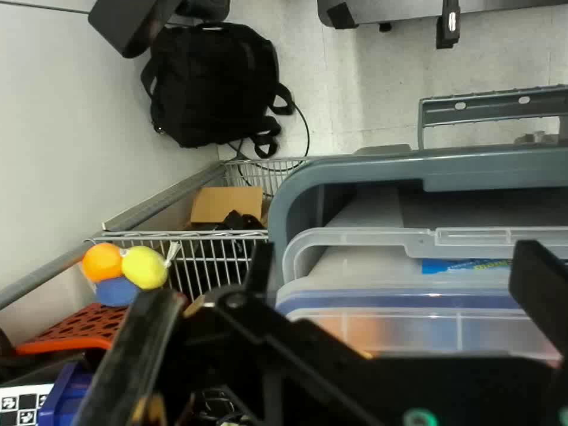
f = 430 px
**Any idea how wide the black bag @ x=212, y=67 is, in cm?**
approximately 45.0 cm

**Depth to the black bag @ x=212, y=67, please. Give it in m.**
approximately 1.112 m

